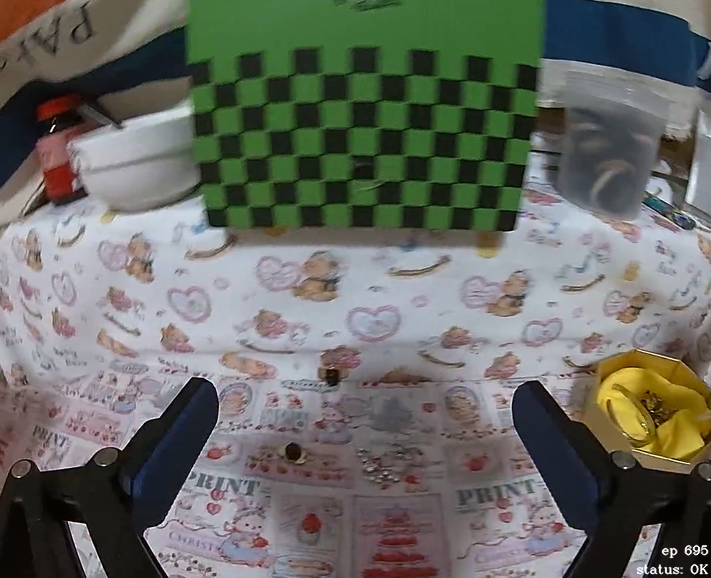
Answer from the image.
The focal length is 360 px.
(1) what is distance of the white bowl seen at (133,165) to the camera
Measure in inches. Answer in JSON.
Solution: {"estimate_in": 6.9}
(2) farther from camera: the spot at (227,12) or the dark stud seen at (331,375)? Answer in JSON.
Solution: {"estimate": "dark stud seen at (331,375)"}
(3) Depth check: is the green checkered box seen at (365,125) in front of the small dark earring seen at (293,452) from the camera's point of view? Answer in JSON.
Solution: {"estimate": true}
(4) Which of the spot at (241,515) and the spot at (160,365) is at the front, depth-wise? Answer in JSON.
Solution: {"estimate": "spot at (241,515)"}
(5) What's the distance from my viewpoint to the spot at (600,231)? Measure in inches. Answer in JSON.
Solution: {"estimate_in": 8.0}
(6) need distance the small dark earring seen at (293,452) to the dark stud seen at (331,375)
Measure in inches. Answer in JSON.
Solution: {"estimate_in": 2.9}
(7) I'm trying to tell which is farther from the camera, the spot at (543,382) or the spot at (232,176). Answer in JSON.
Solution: {"estimate": "spot at (543,382)"}
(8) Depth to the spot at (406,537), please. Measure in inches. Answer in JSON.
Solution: {"estimate_in": 6.5}
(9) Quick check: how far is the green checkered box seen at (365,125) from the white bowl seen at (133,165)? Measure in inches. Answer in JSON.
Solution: {"estimate_in": 5.5}
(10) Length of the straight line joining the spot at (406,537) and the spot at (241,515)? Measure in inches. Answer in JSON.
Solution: {"estimate_in": 3.7}
